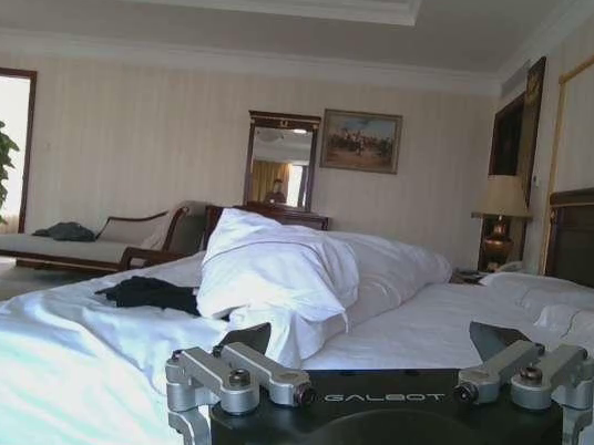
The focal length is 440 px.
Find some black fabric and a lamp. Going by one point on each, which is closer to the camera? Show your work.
Black fabric: pixel (75, 231), depth ≈ 410.5 cm
Lamp: pixel (504, 200), depth ≈ 304.1 cm
Depths: 304.1 < 410.5
Closer: lamp
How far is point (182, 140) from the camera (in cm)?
448.8
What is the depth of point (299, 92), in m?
4.434
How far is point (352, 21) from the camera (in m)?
3.496
